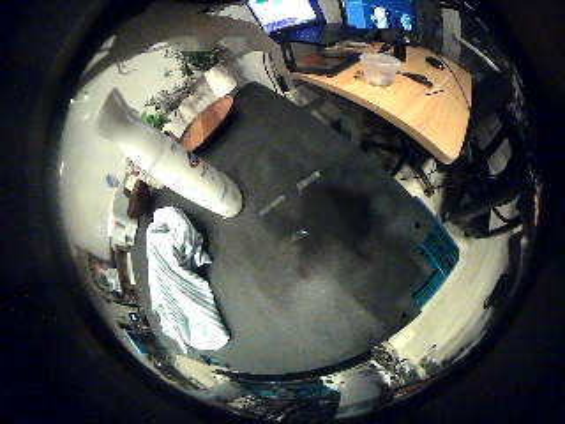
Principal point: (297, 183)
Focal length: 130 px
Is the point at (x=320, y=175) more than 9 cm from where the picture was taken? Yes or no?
yes
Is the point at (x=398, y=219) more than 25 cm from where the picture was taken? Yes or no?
no
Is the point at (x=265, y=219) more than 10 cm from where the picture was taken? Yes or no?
yes
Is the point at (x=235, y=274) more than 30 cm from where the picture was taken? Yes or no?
no
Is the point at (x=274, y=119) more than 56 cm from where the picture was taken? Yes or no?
no
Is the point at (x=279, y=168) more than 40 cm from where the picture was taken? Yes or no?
no
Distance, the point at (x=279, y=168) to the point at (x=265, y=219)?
Measured in 3D, the distance from the point at (x=279, y=168) to the point at (x=265, y=219) is 9.3 cm.
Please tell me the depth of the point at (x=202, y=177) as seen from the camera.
Looking through the camera, the point at (x=202, y=177) is about 15.4 cm away.
